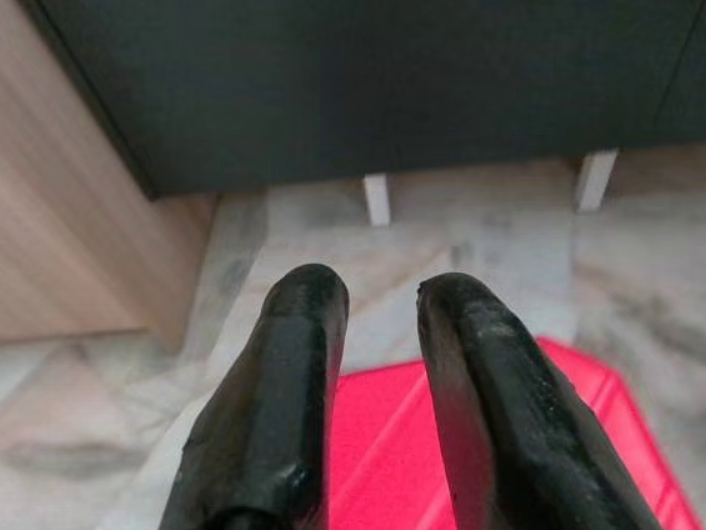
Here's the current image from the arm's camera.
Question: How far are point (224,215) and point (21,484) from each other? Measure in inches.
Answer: 23.6 in

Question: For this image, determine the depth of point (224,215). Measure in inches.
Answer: 43.5 in

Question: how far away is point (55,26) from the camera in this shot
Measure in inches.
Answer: 23.5 in

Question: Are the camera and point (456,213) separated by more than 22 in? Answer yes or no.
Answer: yes

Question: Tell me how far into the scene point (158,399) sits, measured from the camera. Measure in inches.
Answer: 33.7 in

